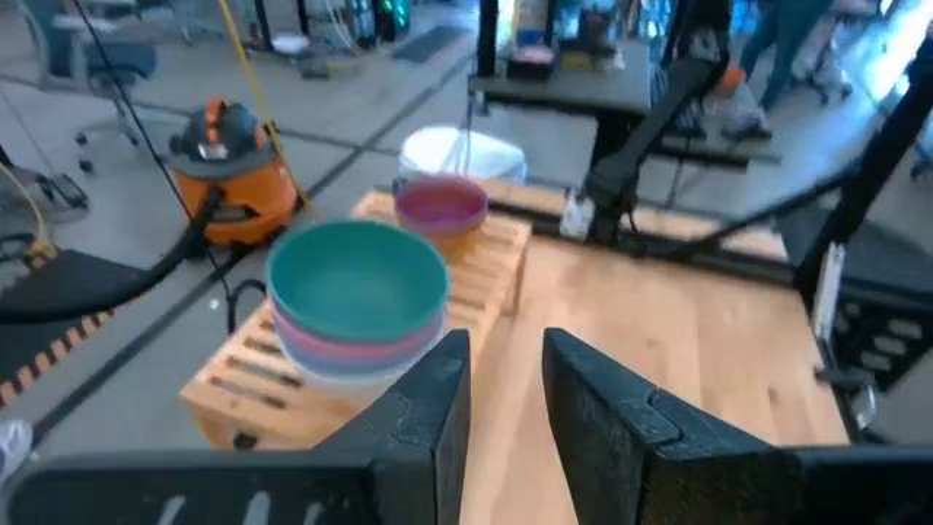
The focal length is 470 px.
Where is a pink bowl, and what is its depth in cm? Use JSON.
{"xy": [344, 350], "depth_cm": 34.8}
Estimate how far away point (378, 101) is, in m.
3.674
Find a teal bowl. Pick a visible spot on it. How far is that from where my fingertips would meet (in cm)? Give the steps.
Where the fingertips would meet: pixel (514, 349), depth ≈ 11.0 cm
Teal bowl: pixel (357, 282), depth ≈ 44.0 cm
Ahead = object depth − fingertip depth = 44.0 − 11.0 = 33.0 cm
Right of the fingertips ≈ -11.5 cm
Down from the fingertips ≈ -0.5 cm
Total distance = √(ahead² + right² + down²) = √(33.0² + (-11.5)² + (-0.5)²) = 34.9 cm
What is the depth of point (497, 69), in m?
1.255
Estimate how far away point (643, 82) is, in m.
1.243
